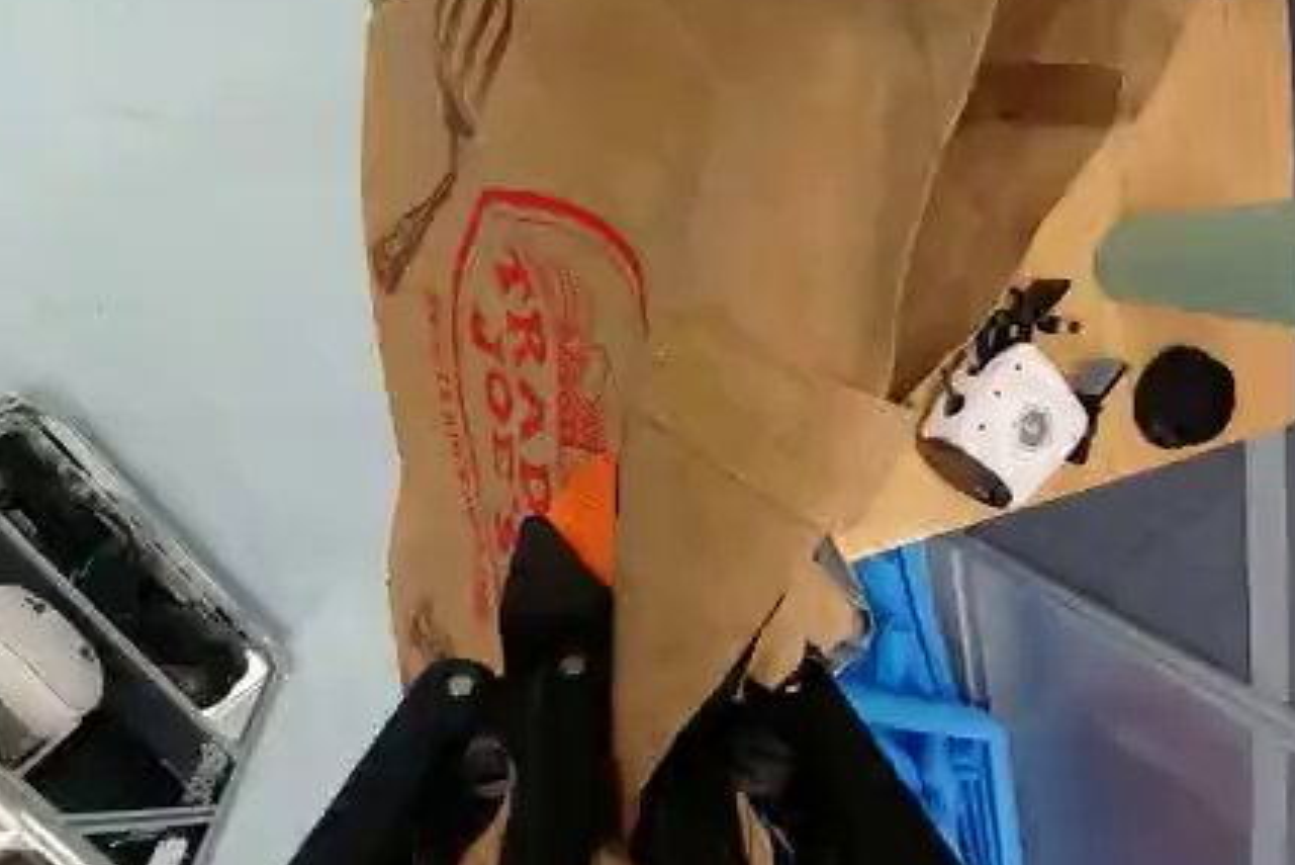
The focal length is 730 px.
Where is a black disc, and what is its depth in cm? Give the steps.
Pixel: (1184, 396)
Opposite edges: (1132, 399), (1235, 399)
Span in the image = 1235 − 1132 = 103 px
True span ≈ 8.8 cm
Distance from the camera = focal length × true span ÷ span in the image = 730 × 8.8 ÷ 103 = 62.4 cm
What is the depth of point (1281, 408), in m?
0.679
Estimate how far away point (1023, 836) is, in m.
1.412
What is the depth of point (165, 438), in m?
1.107
